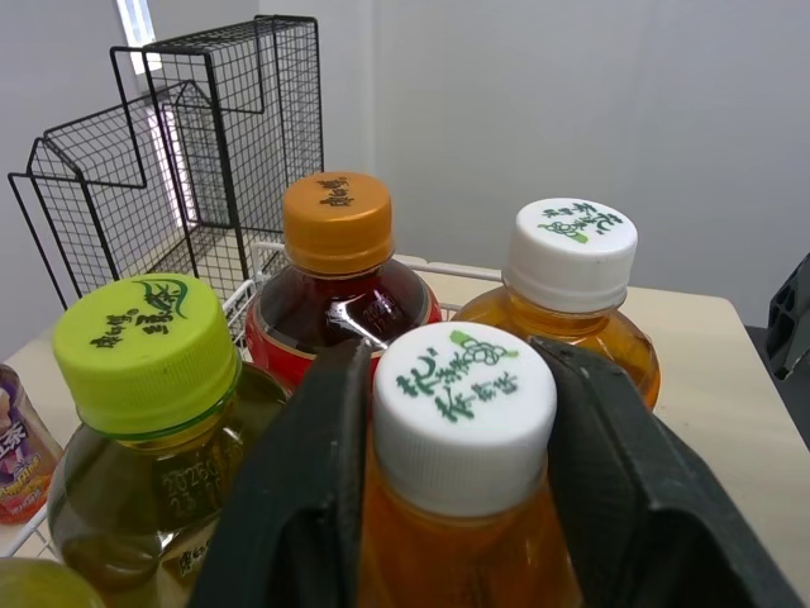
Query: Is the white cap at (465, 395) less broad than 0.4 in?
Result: no
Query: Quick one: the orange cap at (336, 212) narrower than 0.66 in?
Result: no
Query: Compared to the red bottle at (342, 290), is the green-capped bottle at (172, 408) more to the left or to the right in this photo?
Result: left
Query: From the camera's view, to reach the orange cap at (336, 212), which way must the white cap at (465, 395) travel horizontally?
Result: left
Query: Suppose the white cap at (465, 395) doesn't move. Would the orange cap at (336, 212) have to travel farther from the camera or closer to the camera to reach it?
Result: closer
